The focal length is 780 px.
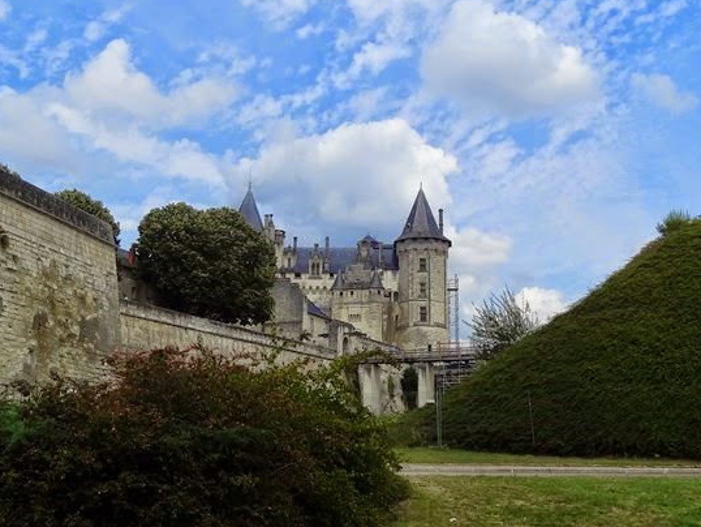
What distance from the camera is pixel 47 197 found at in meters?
18.7

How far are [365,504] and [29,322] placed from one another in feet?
36.3

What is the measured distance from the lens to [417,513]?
9.75 m

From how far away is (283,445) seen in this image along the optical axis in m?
8.09

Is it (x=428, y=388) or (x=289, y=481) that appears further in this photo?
(x=428, y=388)

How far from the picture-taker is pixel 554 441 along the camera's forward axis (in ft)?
63.4

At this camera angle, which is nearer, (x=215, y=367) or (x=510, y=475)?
(x=215, y=367)

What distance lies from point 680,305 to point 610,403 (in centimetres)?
405

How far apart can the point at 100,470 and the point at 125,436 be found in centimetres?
37

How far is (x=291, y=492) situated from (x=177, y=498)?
64.4 inches

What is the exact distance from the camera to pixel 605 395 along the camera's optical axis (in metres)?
19.6

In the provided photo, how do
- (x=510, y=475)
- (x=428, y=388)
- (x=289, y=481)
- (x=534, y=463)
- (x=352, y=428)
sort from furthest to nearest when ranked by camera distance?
(x=428, y=388)
(x=534, y=463)
(x=510, y=475)
(x=352, y=428)
(x=289, y=481)

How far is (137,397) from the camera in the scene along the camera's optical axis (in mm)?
8162

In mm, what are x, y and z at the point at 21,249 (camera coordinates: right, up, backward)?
(-7297, 302, -17362)

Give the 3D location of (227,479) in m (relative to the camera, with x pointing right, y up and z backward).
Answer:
(-1.18, -2.06, -7.46)

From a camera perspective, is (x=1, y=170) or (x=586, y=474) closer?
(x=586, y=474)

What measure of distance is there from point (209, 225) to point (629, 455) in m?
30.7

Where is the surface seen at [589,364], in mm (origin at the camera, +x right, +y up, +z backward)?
(6298, -2662, -20646)

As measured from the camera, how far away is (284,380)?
10.1 meters

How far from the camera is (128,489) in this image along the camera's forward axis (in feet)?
23.1

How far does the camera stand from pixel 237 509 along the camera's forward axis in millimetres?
7534

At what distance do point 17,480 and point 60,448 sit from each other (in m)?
0.47

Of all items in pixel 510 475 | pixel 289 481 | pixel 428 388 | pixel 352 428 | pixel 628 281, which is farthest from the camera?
pixel 428 388
